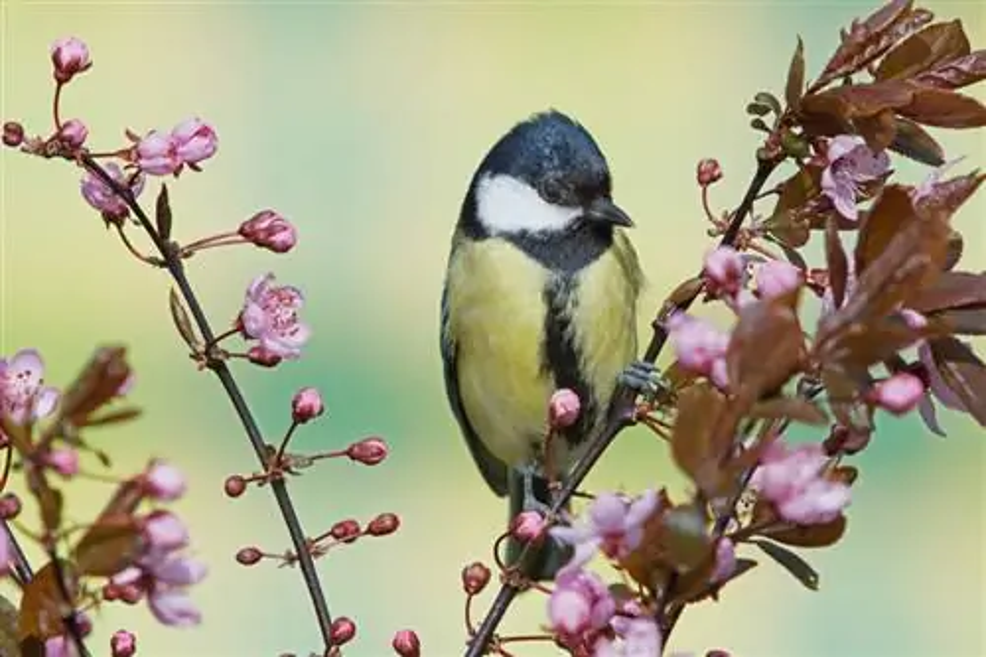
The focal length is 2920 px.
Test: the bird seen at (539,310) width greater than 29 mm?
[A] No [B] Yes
[B] Yes
